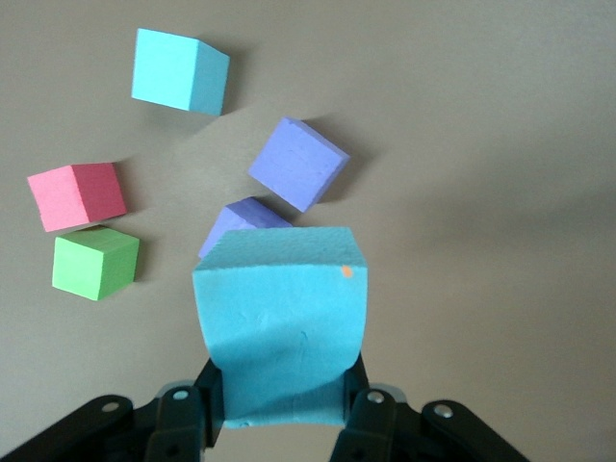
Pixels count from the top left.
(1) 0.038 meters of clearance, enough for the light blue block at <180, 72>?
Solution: no
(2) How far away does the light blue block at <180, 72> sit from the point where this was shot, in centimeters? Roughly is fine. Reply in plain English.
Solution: From the viewpoint of this photo, the light blue block at <180, 72> is 32 centimeters away.
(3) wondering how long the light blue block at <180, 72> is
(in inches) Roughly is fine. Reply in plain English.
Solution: Measured end to end, the light blue block at <180, 72> is approximately 3 inches.
